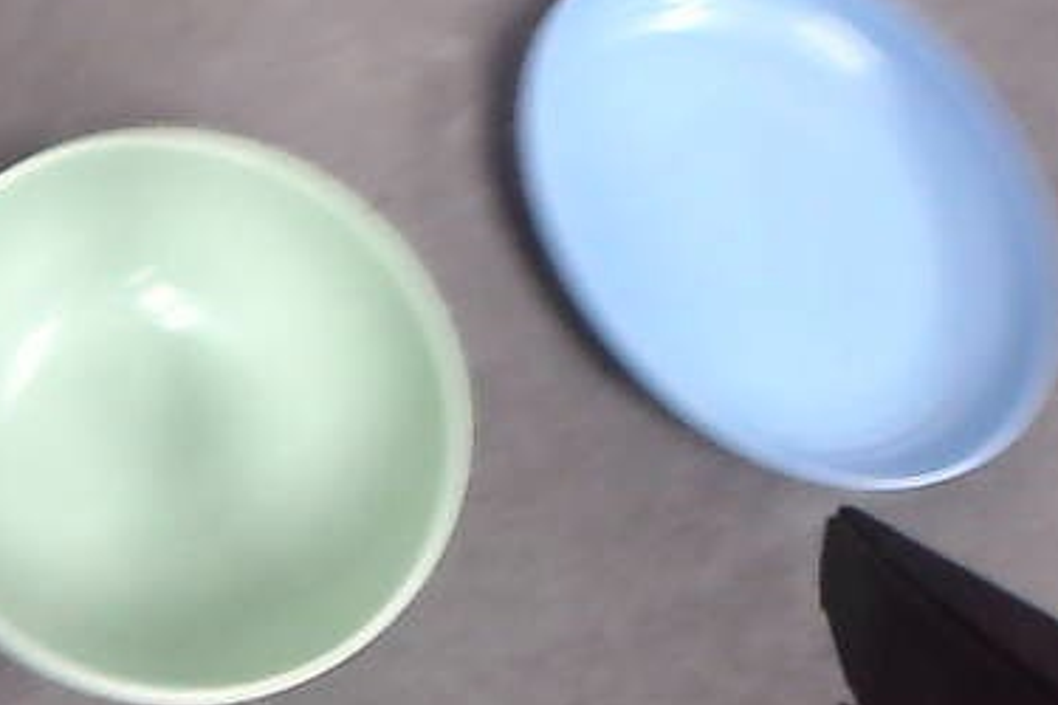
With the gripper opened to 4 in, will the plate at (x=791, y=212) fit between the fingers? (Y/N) N
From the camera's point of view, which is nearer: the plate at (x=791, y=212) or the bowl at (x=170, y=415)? bowl
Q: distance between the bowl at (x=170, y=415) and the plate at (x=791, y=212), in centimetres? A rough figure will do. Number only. 23
